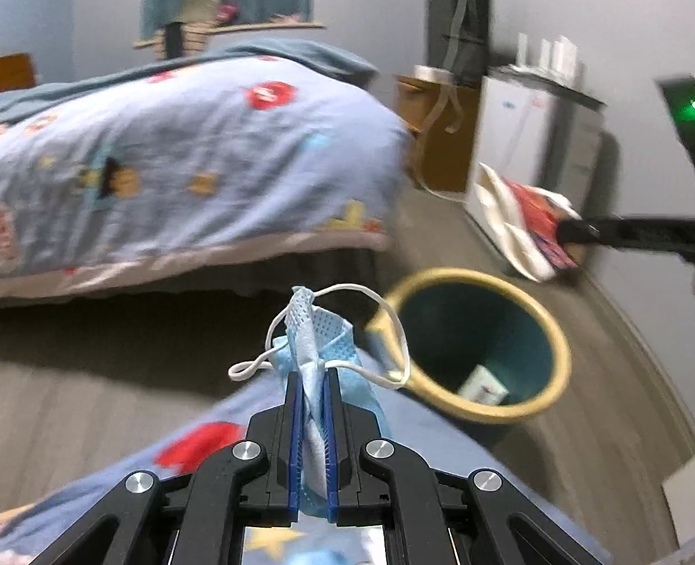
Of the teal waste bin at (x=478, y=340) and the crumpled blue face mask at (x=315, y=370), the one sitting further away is the teal waste bin.
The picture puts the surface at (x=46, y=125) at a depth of 469 mm.
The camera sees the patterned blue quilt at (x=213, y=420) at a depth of 310 mm.
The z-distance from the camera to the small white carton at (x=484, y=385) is 535 mm.
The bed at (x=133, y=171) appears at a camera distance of 477 mm.
